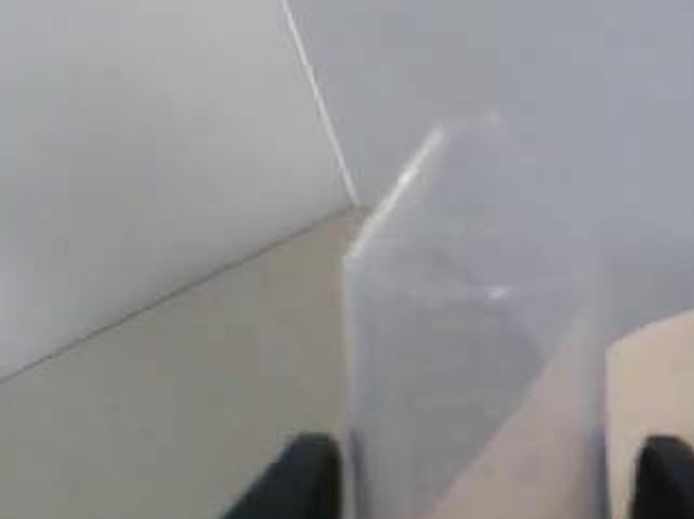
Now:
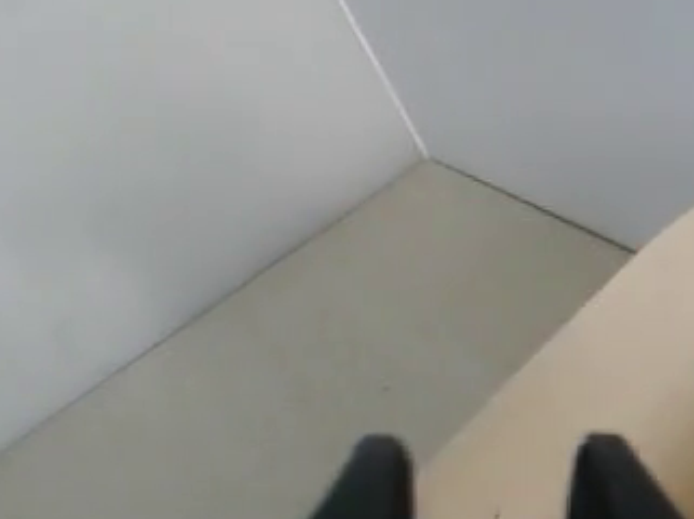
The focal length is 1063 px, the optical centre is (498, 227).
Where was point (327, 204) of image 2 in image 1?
[249, 236]
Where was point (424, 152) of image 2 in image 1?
[355, 198]
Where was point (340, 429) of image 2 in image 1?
[238, 471]
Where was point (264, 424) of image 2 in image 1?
[158, 454]
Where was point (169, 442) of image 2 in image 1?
[54, 458]
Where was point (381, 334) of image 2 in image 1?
[290, 379]
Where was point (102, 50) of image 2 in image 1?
[51, 52]
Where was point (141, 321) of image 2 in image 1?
[39, 326]
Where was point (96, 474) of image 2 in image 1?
out of view
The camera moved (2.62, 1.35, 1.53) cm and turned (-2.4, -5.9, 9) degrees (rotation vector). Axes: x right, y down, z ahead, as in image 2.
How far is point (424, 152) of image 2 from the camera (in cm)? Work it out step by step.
Same point in image 1: (355, 198)
Lens distortion: small
With the camera's turn undone = (355, 198) rotated by (2.4, 5.9, -9) degrees = (459, 168)
Shift in x = 459 - 424 = 35 px
Pixels from centre = 459 - 498 = -39 px
Depth = (focal length * move right - pixels from centre * move ahead) / shift = (1063 * 2.62 - (-39) * 1.53) / 35 = (2785.06 - (-59.67)) / 35 = 2844.73 / 35 = 81.3 cm
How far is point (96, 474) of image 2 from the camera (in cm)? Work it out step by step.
Same point in image 1: out of view, so can't triangulate
Estimated depth ≈ 66.6 cm
